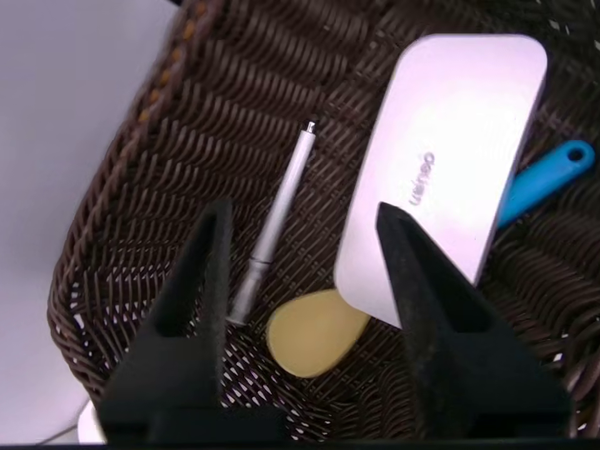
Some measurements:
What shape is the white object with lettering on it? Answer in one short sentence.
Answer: It is a rectangle with rounded corners.
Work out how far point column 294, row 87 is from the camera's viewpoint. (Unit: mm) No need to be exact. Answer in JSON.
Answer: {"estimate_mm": 217}
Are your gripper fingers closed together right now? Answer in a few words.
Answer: No, they are apart.
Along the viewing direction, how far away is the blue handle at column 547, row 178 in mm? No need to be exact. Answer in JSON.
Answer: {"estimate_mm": 178}
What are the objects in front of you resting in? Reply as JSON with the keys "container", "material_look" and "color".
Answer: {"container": "basket", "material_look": "woven wicker", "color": "dark brown"}
